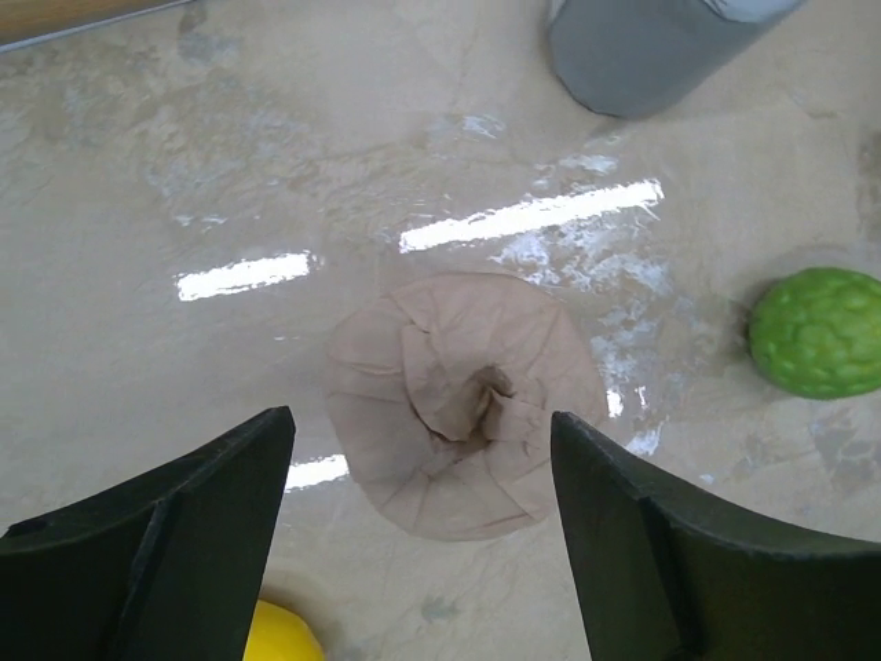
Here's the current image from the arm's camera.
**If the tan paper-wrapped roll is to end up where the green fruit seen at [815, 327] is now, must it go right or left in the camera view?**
right

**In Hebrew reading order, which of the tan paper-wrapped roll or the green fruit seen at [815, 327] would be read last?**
the tan paper-wrapped roll

